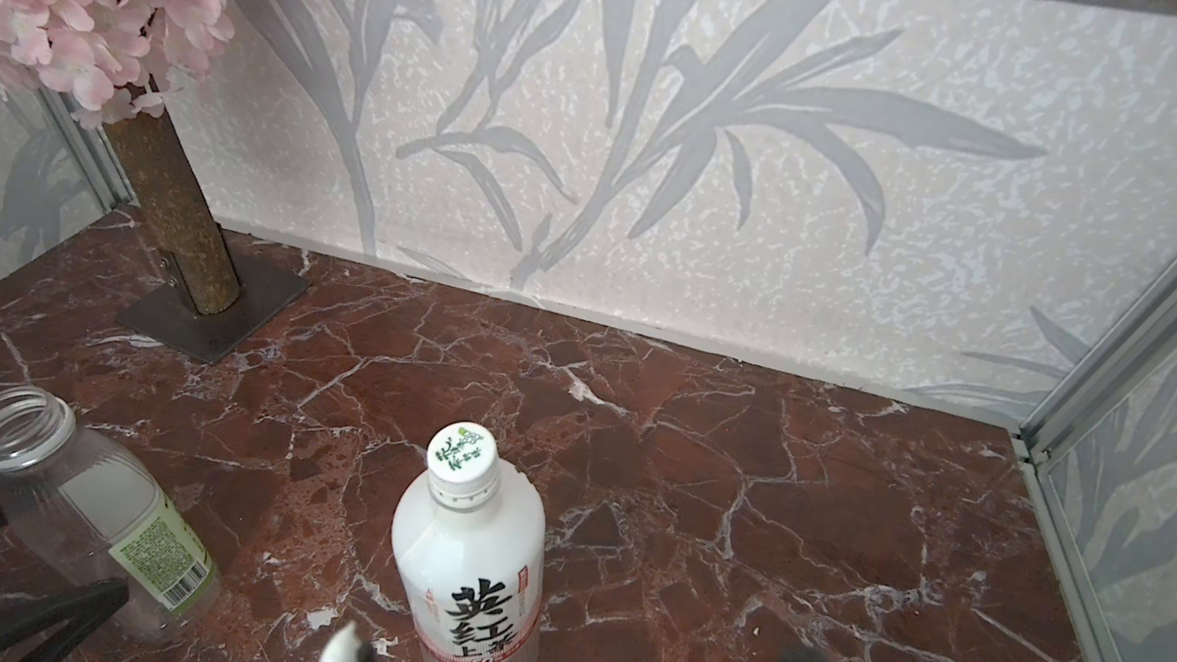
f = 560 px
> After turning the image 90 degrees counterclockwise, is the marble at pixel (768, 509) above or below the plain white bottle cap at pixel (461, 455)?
Above
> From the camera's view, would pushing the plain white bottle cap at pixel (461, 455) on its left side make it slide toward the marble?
Yes
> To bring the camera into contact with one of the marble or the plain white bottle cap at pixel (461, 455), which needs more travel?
The marble
